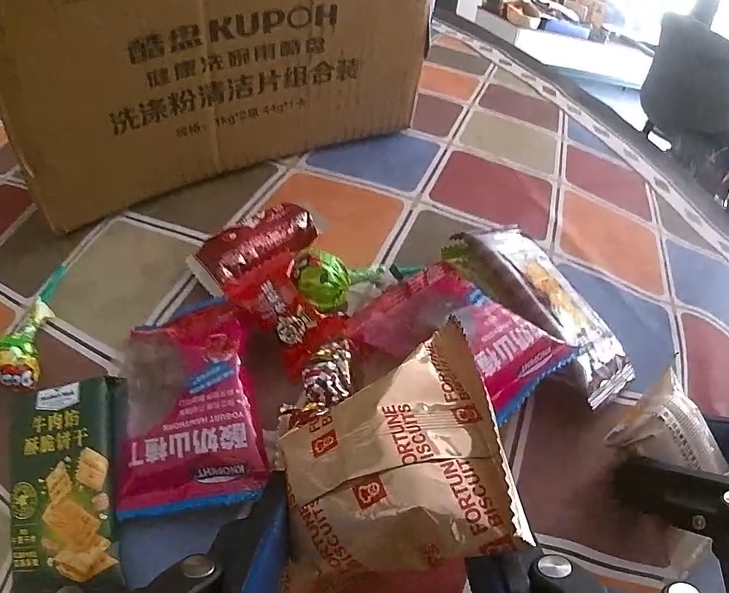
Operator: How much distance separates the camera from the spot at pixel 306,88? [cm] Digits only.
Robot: 22.4
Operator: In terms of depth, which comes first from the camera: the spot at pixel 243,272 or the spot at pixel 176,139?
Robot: spot at pixel 243,272
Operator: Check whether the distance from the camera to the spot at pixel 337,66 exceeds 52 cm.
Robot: no
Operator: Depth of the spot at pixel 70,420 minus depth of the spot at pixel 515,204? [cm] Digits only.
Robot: -11.3
